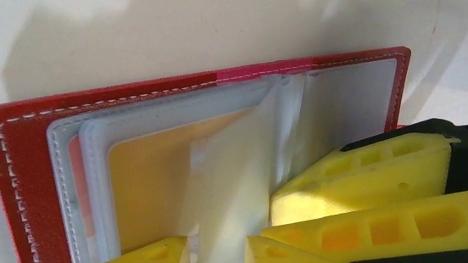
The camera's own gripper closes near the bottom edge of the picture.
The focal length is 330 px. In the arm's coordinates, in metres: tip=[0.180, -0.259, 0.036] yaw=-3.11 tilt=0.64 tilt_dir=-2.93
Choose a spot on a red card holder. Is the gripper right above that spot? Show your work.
Red card holder: at (13, 126)
Going straight down, the gripper lands at: (195, 232)
Offset right in the image ~ -0.041 m
Offset up in the image ~ 0.042 m
Image right, in the arm's axes = (cos(yaw), sin(yaw)) = (cos(-3.11), sin(-3.11)) = (-1.000, -0.032)
Image up, in the arm's axes = (-sin(yaw), cos(yaw)) = (0.032, -1.000)
Move = offset right * image right + offset up * image up = -0.041 * (-1.000, -0.032) + 0.042 * (0.032, -1.000) = (0.042, -0.041) m
Target = tip + move = (0.180, -0.259) + (0.042, -0.041) = (0.222, -0.300) m
Distance to move = sqrt(0.042**2 + (-0.041)**2) = 0.059 m
Lined up (within 0.02 m)? 0.059 >= 0.02, so no
